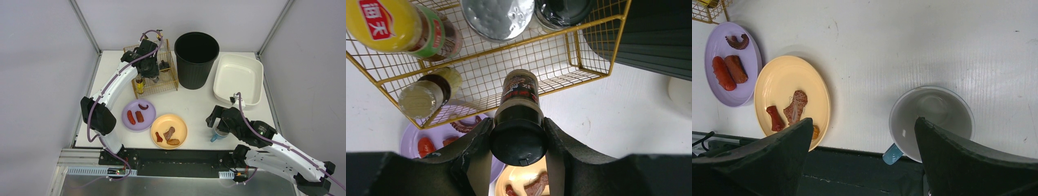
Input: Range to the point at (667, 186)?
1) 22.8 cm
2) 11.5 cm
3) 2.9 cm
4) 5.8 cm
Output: 3
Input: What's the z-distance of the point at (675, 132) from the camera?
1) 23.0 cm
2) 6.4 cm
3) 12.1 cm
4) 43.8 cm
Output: 4
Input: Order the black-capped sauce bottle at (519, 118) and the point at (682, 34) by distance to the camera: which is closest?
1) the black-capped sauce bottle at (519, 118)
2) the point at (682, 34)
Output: 1
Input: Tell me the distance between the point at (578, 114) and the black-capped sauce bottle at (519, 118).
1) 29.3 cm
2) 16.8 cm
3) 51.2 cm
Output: 1
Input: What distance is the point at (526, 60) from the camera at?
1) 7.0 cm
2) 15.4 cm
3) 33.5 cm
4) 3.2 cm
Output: 3
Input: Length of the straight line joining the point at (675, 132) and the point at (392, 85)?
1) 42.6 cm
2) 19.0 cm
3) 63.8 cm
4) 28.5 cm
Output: 3
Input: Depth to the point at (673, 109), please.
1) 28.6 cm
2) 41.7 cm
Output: 2
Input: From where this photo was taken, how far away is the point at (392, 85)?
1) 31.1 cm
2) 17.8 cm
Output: 1
